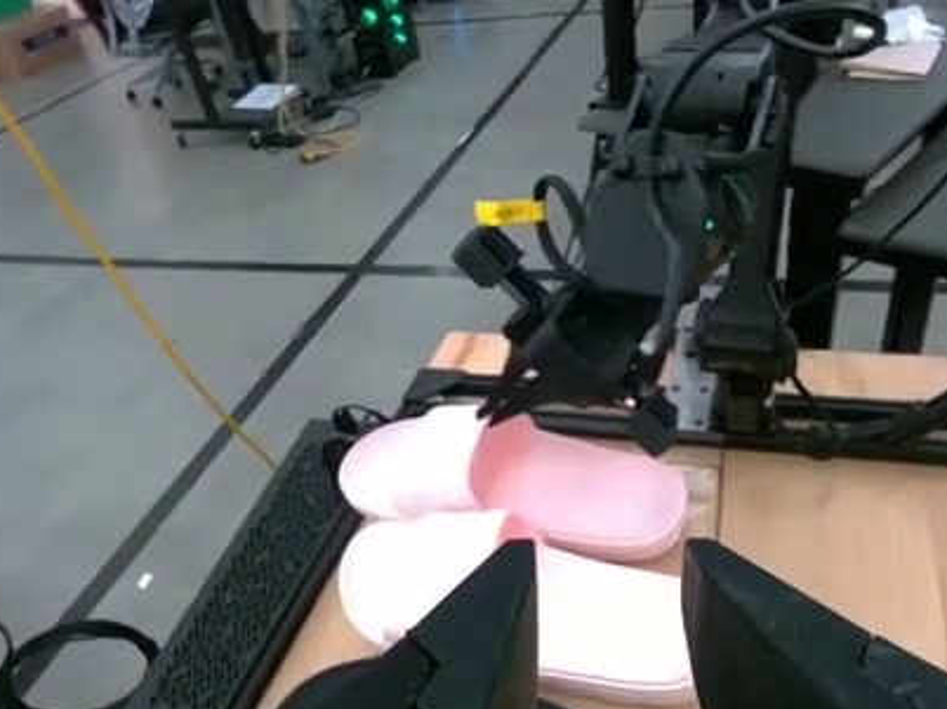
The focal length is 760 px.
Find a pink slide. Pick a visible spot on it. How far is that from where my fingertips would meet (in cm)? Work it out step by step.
Where the fingertips would meet: pixel (606, 564), depth ≈ 11.0 cm
Pink slide: pixel (439, 462), depth ≈ 52.5 cm
Ahead = object depth - fingertip depth = 52.5 - 11.0 = 41.5 cm
Right of the fingertips ≈ -7.7 cm
Down from the fingertips ≈ 0.3 cm
Straight-line distance = √(ahead² + right² + down²) = √(41.5² + (-7.7)² + 0.3²) = 42.2 cm
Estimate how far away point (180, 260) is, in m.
3.042
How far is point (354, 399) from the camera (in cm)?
225.9
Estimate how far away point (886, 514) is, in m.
0.726
